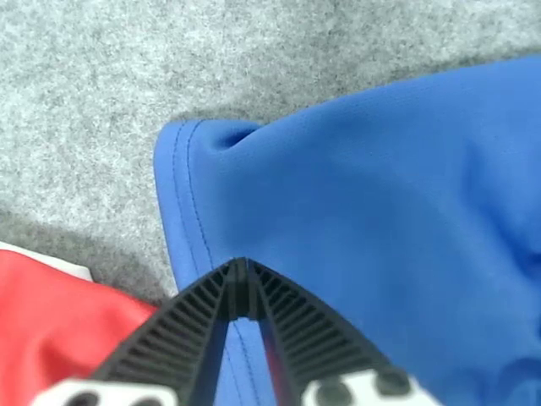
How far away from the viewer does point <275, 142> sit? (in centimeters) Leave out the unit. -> 13
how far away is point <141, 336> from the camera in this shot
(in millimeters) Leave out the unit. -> 90
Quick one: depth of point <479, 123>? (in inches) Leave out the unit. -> 6
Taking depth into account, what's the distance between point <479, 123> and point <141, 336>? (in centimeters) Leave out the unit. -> 13
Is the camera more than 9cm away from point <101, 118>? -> yep
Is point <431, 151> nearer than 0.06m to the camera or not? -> nope
